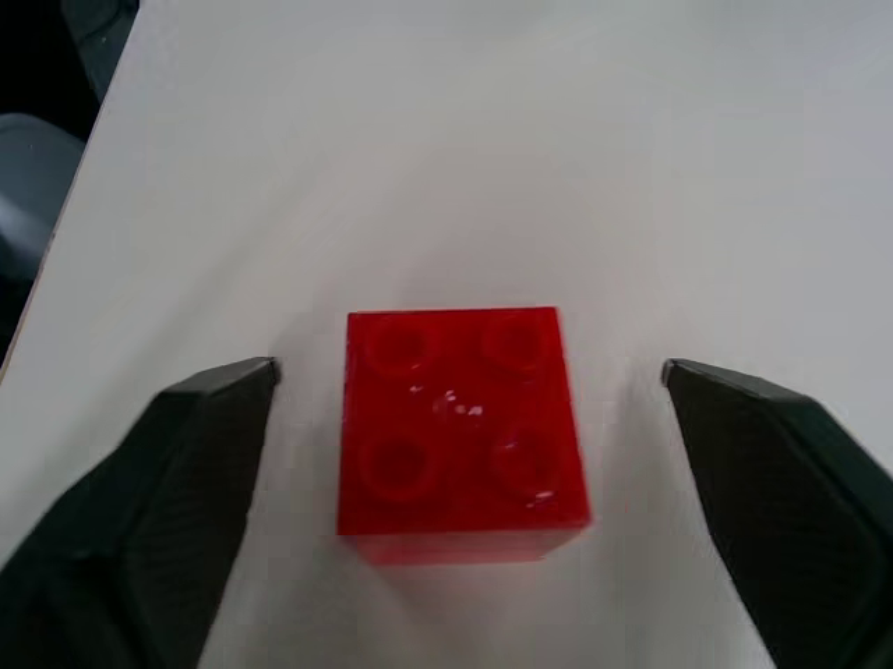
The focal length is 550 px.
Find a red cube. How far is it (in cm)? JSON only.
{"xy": [461, 434], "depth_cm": 7.7}
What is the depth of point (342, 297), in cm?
12.6
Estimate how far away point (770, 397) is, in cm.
7.2
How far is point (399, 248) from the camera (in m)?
0.14
